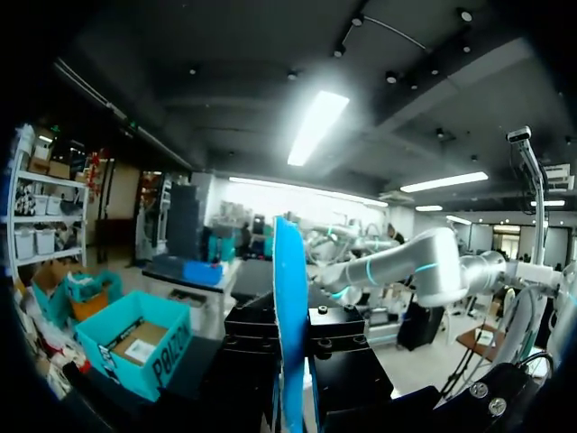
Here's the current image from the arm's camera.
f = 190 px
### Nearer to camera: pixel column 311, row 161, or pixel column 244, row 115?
Pixel column 244, row 115 is closer to the camera.

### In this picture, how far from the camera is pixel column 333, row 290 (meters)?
Maybe 0.65 meters.

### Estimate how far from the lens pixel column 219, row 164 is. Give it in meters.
Approximately 4.78 meters.

